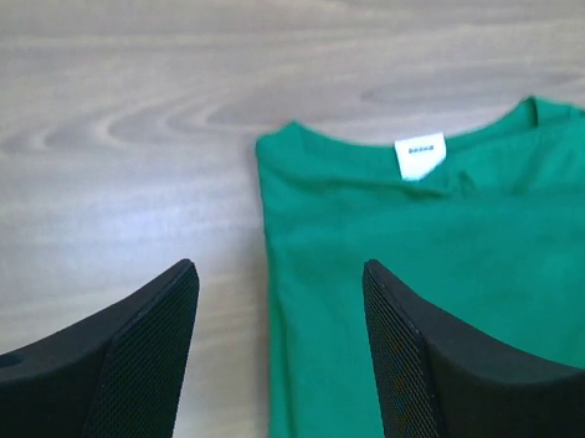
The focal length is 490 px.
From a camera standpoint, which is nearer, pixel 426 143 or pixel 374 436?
pixel 374 436

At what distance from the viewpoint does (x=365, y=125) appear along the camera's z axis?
0.30 meters

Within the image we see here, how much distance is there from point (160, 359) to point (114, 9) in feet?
0.81

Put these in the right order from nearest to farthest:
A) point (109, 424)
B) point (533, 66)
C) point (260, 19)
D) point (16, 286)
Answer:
point (109, 424), point (16, 286), point (260, 19), point (533, 66)

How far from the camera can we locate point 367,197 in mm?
289

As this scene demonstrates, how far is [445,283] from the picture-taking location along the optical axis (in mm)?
281

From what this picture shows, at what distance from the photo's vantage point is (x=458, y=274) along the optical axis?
0.28m

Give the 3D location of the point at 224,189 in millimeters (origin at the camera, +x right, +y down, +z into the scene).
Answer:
(-40, -18, 288)

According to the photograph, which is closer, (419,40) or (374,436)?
(374,436)

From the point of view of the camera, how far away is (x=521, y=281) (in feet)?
0.95

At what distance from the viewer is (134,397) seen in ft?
0.31

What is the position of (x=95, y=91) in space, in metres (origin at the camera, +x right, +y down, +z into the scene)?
(-0.115, -0.074, 0.281)

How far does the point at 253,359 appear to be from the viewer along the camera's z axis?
0.937 ft

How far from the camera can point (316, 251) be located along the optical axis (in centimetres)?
26.0

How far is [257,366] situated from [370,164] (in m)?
0.14

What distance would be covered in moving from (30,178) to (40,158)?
12 mm

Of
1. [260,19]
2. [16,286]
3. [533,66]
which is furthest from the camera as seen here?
[533,66]

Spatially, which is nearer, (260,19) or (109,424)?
(109,424)

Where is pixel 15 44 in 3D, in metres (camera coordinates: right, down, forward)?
(-0.159, -0.101, 0.277)

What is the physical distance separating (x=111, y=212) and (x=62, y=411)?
227 millimetres

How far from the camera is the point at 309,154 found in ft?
0.96

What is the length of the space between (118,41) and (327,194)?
0.501 ft

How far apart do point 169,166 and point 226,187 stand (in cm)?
3.5
